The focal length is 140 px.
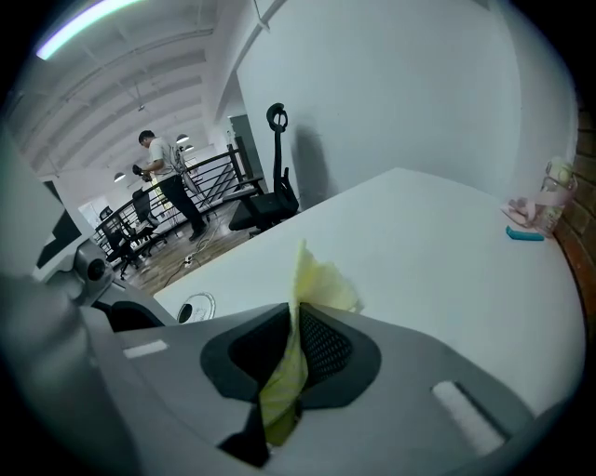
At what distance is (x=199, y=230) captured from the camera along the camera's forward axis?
2031 millimetres

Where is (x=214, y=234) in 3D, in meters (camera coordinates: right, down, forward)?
(-1.174, 0.005, 1.851)

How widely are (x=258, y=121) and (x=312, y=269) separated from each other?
197.4 centimetres

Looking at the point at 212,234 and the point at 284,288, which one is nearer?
the point at 284,288

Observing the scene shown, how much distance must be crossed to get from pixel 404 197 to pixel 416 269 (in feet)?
0.661

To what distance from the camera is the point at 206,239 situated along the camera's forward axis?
1.795 m

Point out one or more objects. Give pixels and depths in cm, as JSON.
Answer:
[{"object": "yellow cloth", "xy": [317, 280], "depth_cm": 11.6}]

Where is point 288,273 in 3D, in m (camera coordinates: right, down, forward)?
(-0.010, 0.049, 0.169)

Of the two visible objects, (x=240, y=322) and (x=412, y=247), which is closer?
(x=240, y=322)

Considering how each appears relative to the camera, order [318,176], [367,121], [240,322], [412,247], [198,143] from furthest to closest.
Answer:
[198,143] > [318,176] > [367,121] > [412,247] > [240,322]

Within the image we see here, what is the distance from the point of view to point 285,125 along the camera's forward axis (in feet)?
2.763

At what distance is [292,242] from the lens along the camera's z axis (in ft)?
0.703

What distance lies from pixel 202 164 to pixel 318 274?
10.831ft

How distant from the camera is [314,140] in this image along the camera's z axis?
36.57 inches

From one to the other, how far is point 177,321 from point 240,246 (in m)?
0.148

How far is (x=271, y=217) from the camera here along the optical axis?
1.014 meters

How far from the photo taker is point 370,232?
0.195 metres

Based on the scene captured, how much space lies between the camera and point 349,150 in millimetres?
732
